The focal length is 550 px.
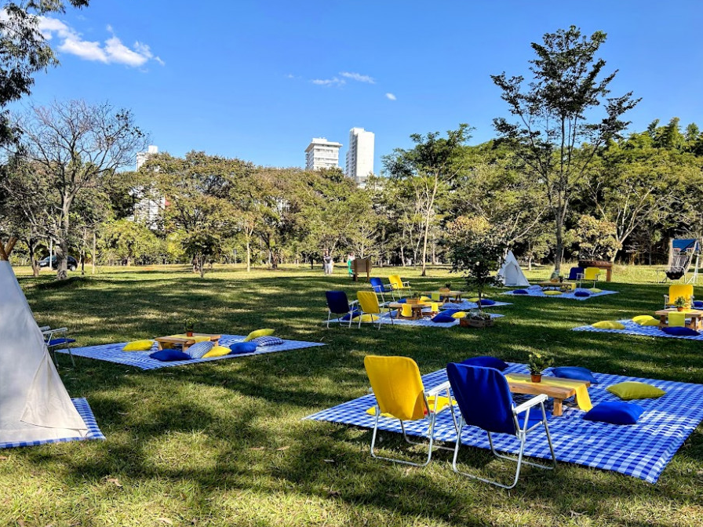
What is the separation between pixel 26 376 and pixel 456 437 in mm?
4021

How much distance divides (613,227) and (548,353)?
2820cm

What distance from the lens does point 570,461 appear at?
4.37 m

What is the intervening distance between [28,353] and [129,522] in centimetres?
242

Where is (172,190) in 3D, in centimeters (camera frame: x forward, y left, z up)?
(3753, 1199, 488)

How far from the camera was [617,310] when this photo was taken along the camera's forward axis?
47.1 feet

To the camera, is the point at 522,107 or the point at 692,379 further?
the point at 522,107

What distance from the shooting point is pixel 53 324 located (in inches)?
517

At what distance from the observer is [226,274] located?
116 feet

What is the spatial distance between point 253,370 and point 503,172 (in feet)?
105

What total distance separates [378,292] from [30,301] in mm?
11214

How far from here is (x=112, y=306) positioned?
55.2 ft

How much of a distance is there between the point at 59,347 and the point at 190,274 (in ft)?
85.4

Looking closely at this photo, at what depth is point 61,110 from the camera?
2397 centimetres

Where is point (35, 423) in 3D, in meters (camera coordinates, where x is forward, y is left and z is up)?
(5.28, 2.94, -1.49)

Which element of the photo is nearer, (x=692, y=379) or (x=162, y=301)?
(x=692, y=379)

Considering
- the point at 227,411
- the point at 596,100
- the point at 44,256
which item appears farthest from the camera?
the point at 44,256

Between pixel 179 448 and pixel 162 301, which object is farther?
pixel 162 301

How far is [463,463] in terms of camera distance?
4.53 meters

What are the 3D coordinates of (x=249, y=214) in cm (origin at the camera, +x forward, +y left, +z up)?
(3754, 689, 332)

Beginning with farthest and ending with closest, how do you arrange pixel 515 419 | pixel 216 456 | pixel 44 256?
pixel 44 256 → pixel 216 456 → pixel 515 419

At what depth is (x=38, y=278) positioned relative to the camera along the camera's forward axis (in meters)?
27.5

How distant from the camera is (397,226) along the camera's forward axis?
4478cm
